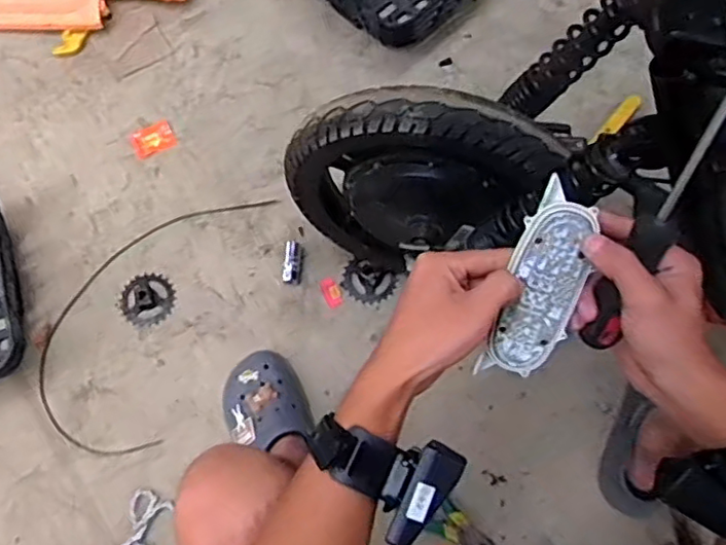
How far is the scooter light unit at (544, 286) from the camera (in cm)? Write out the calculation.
Endpoints: (554, 172), (477, 373)
Actual size: about 15.2 cm
Size in pixels = sqrt((554 - 477)^2 + (373 - 172)^2) = 215 px
Focal length: about 630 px
Distance = focal length * actual size / size in pixels = 630 * 15.2 / 215 = 44.5 cm
